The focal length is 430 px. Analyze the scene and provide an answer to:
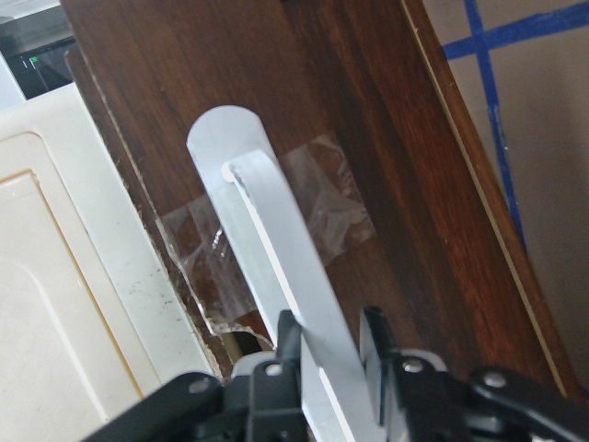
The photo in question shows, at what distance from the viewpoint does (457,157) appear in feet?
0.890

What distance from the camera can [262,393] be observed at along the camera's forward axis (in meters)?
0.097

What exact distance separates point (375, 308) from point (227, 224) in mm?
64

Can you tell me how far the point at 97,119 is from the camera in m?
0.231

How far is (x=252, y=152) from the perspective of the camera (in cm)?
15.1

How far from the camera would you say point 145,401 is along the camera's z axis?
0.320ft

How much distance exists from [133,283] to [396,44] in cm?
20.8

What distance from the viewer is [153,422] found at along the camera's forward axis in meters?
0.090

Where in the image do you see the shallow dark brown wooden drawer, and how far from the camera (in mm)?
[386,139], 262 mm

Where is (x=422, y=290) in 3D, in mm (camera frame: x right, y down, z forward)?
(74, 44, 265)

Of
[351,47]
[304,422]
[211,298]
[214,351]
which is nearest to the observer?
[304,422]

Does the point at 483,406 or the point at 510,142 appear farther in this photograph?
the point at 510,142

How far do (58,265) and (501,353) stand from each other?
0.880ft

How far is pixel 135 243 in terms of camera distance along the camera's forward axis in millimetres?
237

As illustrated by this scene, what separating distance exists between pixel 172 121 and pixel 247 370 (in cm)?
15.9

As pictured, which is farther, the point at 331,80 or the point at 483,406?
the point at 331,80

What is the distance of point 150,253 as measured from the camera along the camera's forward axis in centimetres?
23.8

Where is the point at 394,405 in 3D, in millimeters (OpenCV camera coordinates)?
(21, 43, 99)
